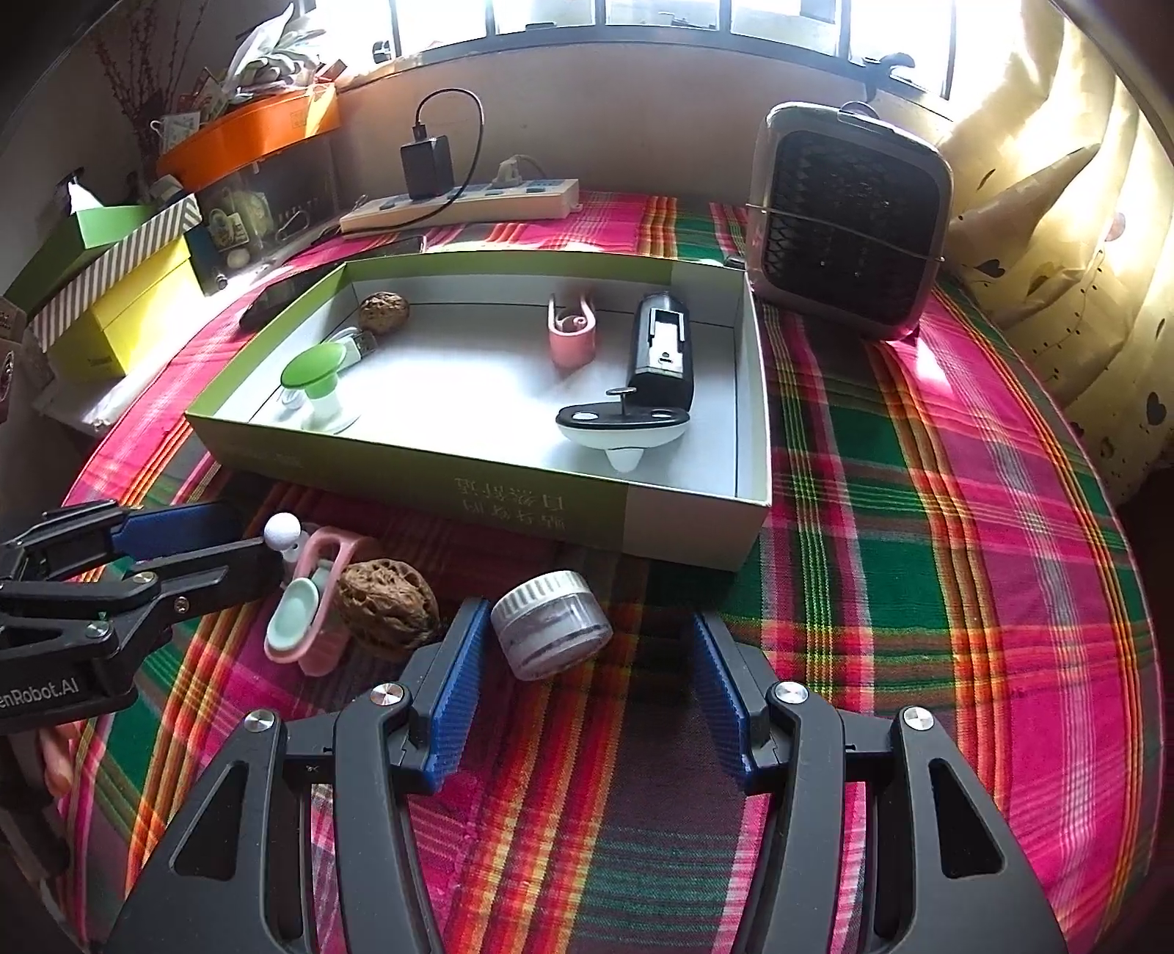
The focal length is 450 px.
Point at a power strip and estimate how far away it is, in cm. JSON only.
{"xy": [540, 197], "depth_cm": 34.3}
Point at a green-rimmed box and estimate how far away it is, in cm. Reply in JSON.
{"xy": [462, 392], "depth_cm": 19.2}
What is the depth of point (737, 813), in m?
0.090
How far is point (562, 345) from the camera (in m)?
0.191
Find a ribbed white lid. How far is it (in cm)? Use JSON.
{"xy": [556, 584], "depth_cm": 10.5}
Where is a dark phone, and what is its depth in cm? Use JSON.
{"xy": [279, 296], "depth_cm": 27.5}
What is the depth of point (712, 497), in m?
0.109
